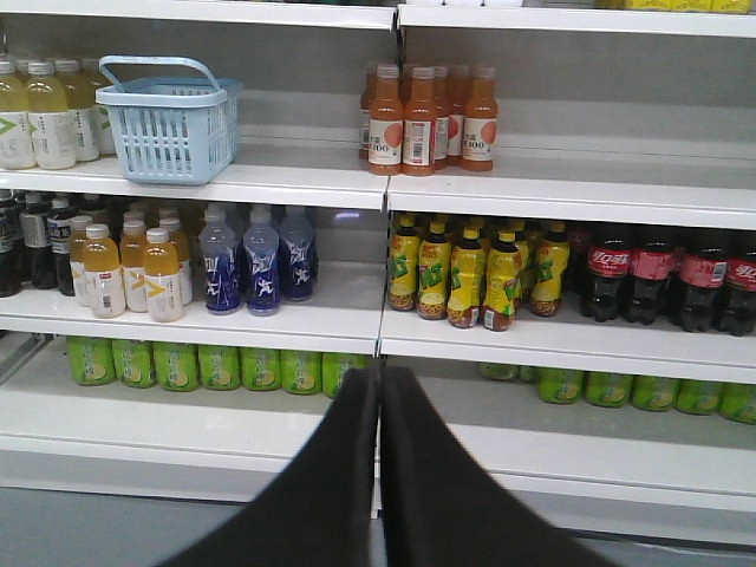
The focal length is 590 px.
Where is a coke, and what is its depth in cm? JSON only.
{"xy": [607, 260], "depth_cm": 118.0}
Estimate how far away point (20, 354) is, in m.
1.503
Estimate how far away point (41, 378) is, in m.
1.411
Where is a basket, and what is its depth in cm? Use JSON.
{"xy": [174, 123], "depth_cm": 96.9}
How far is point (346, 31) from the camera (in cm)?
125.1
